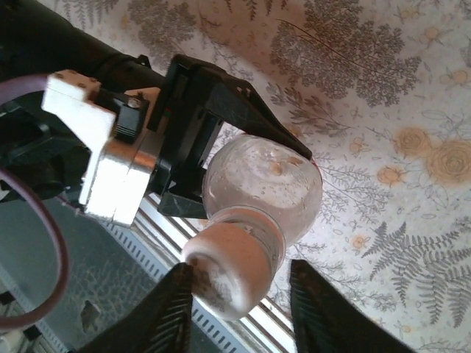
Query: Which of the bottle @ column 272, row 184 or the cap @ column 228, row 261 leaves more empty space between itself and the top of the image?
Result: the cap
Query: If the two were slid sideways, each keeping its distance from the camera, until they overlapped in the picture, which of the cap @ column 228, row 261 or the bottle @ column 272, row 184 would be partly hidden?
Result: the bottle
